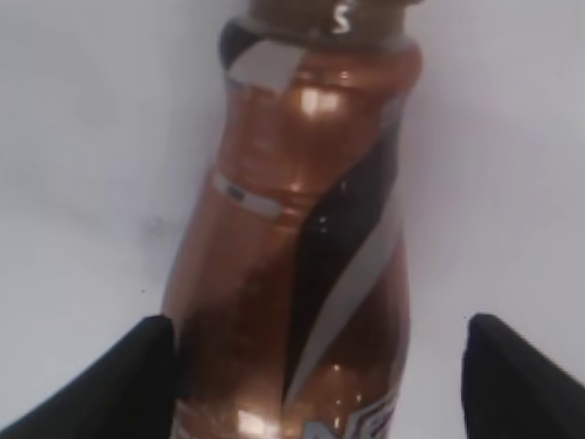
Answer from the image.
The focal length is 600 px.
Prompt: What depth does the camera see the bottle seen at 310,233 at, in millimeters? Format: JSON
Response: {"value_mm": 106}

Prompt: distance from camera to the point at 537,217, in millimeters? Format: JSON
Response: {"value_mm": 159}

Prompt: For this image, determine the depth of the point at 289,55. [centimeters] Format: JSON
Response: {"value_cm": 9.6}

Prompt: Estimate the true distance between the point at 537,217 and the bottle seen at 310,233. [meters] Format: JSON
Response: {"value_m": 0.082}

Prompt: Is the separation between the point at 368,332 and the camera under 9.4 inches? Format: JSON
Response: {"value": true}

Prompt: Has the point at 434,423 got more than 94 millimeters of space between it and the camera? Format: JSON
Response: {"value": true}

